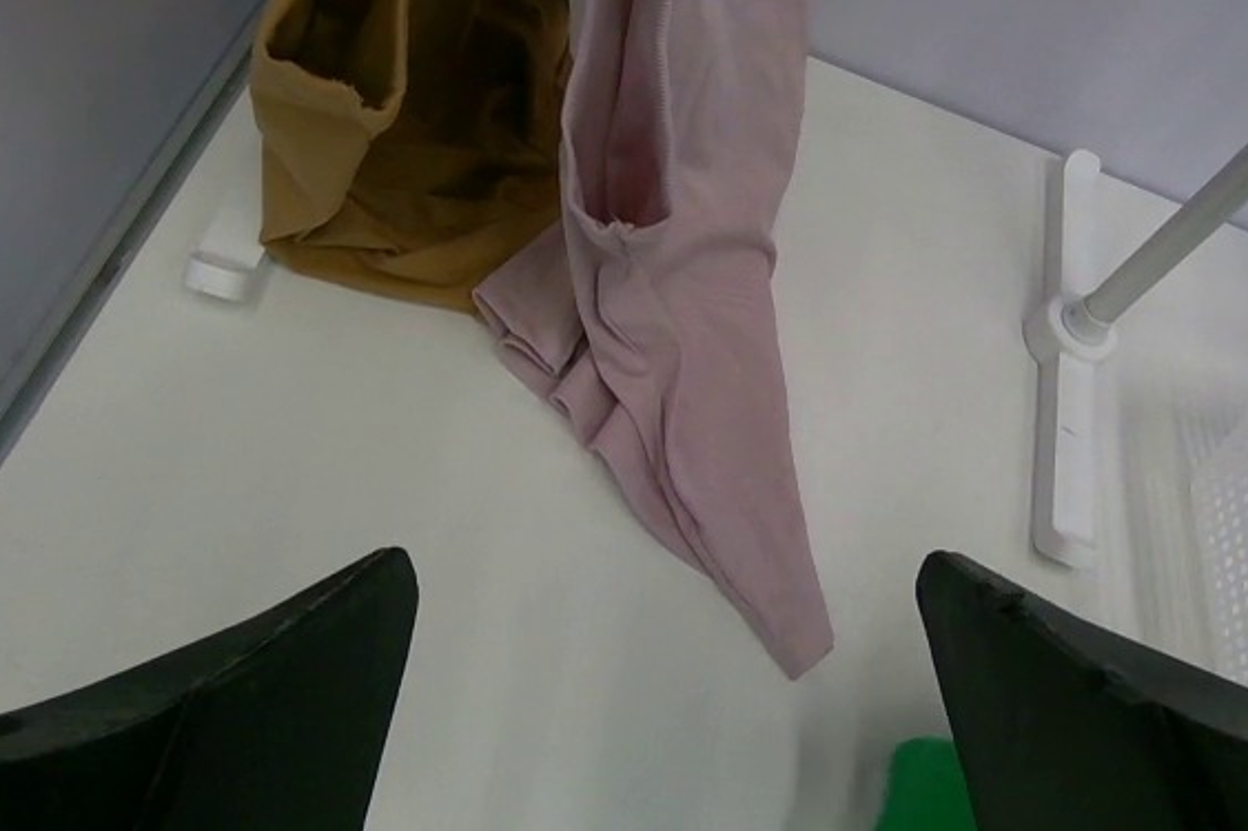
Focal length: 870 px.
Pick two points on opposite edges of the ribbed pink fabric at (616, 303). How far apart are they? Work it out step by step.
Physical size ≈ 16.9 cm
Edges: (480, 307), (770, 299)
Size in the image = √((770 - 480)² + (307 - 299)²) = 290 px
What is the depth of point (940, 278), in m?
0.612
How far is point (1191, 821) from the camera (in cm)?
7.4
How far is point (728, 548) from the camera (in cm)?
46.6
